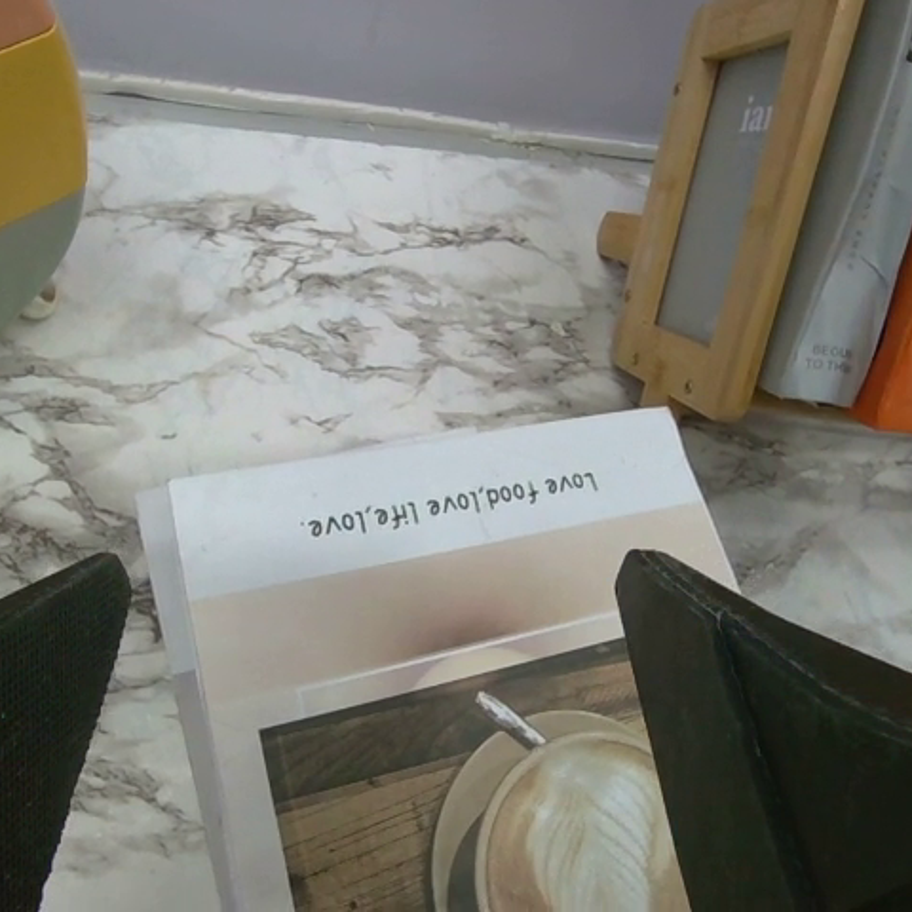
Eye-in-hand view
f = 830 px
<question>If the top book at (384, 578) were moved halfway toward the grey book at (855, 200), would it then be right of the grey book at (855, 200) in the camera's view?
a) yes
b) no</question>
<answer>b</answer>
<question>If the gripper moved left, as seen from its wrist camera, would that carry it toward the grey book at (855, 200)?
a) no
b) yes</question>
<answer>a</answer>
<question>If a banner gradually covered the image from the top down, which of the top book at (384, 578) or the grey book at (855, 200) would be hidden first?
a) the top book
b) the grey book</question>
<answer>b</answer>
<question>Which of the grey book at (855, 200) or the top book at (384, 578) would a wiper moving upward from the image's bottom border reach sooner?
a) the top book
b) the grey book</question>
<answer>a</answer>
